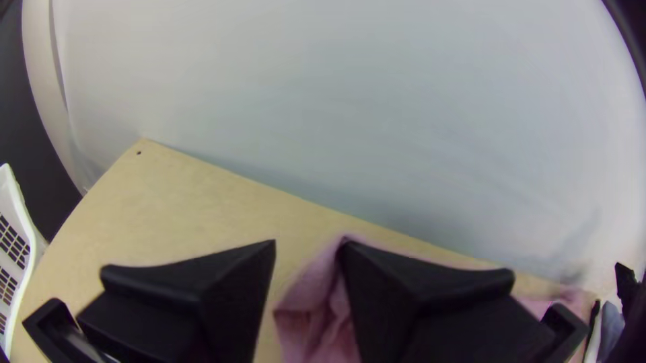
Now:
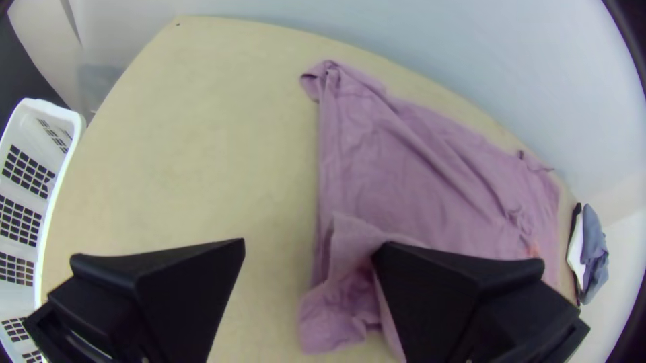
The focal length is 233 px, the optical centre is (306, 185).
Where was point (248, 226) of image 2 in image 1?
out of view
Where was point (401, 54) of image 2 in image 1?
[415, 215]
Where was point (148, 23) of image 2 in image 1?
[117, 133]
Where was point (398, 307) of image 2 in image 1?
on the gripper
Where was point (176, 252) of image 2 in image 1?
on the gripper
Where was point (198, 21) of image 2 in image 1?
[158, 154]
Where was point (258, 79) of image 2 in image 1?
hidden
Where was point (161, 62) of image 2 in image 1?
[107, 211]
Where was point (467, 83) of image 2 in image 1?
[493, 235]
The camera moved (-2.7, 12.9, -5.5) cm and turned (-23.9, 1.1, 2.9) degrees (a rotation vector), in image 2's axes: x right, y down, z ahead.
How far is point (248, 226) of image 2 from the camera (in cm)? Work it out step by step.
Same point in image 1: out of view, so can't triangulate
Estimated depth ≈ 19.1 cm
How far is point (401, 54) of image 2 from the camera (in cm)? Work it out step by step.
Same point in image 1: (415, 215)
Lens distortion: too large to triangulate
Estimated depth ≈ 29.4 cm
